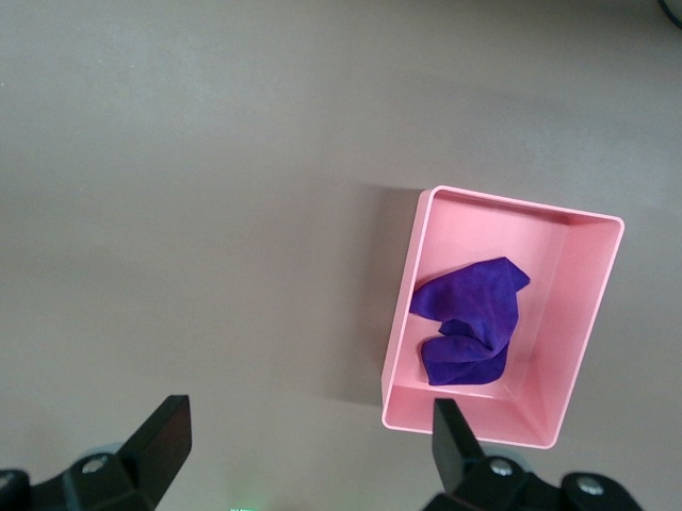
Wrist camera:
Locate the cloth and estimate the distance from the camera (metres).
column 469, row 325, 0.578 m
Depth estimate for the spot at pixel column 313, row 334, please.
around 0.619 m
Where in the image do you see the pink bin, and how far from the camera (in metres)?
column 581, row 331, 0.533 m
